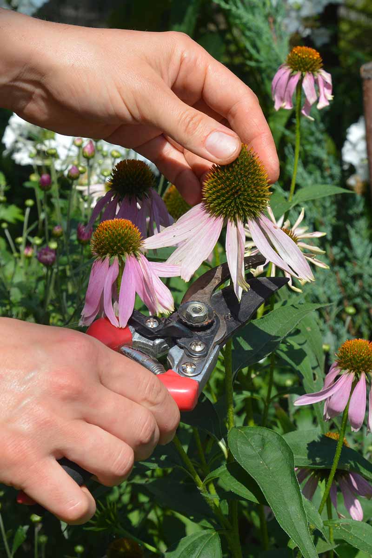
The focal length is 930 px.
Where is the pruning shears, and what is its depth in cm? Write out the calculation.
Pixel: (184, 337)
Opposite edges: (17, 497), (265, 259)
Size in pixels = √((265 − 17)² + (497 − 259)²) = 344 px
True size ≈ 20.0 cm
Depth = focal length × true size ÷ size in pixels = 930 × 20.0 ÷ 344 = 54.1 cm
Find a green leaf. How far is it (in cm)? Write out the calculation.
Pixel: (267, 334)
Opposite edges: (232, 360), (321, 304)
Size in pixels = √((321 − 232)² + (360 − 304)²) = 105 px
True size ≈ 6.5 cm
Depth = focal length × true size ÷ size in pixels = 930 × 6.5 ÷ 105 = 57.6 cm
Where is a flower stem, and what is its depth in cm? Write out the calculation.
Pixel: (297, 136)
Opposite edges: (290, 200), (301, 78)
Size in pixels = √((301 − 290)² + (200 − 78)²) = 122 px
True size ≈ 9.1 cm
Depth = focal length × true size ÷ size in pixels = 930 × 9.1 ÷ 122 = 69.4 cm
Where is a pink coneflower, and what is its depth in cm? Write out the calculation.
Pixel: (235, 210)
Opposite edges: (148, 239), (295, 243)
Size in pixels = √((295 − 148)² + (243 − 239)²) = 147 px
True size ≈ 8.6 cm
Depth = focal length × true size ÷ size in pixels = 930 × 8.6 ÷ 147 = 54.4 cm
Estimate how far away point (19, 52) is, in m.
0.637
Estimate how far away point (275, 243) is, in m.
0.535
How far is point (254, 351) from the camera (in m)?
0.572
